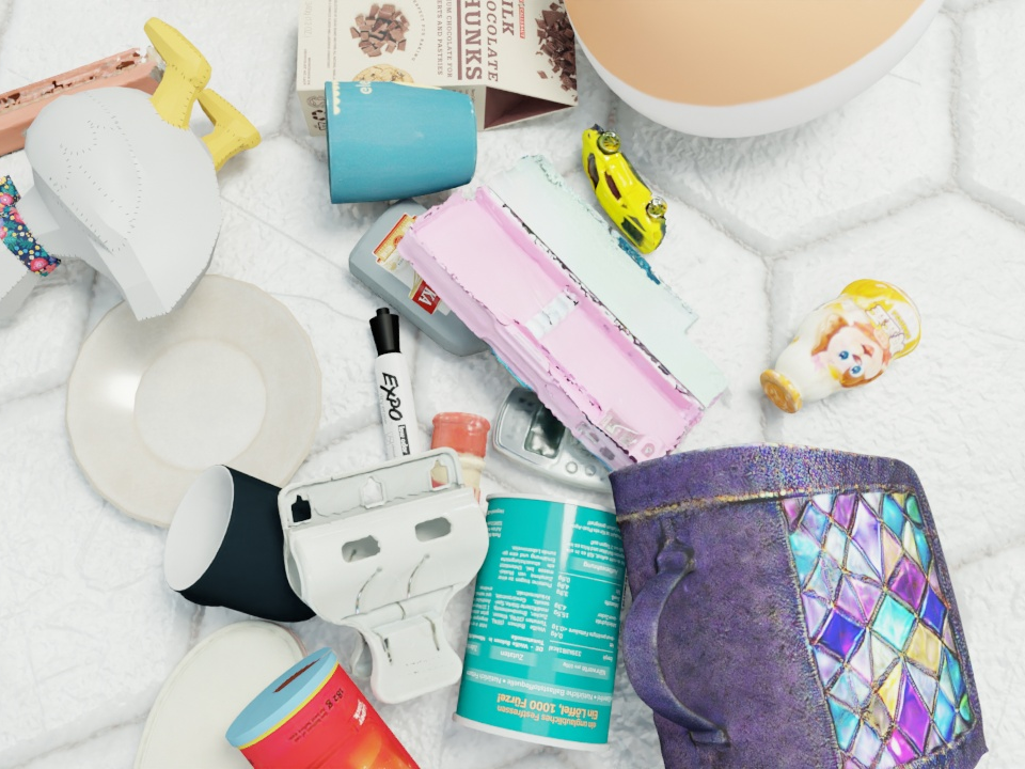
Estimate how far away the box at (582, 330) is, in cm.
68.7
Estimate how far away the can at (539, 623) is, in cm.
63.2
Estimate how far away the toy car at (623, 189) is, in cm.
72.6
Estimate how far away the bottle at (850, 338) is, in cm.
67.9
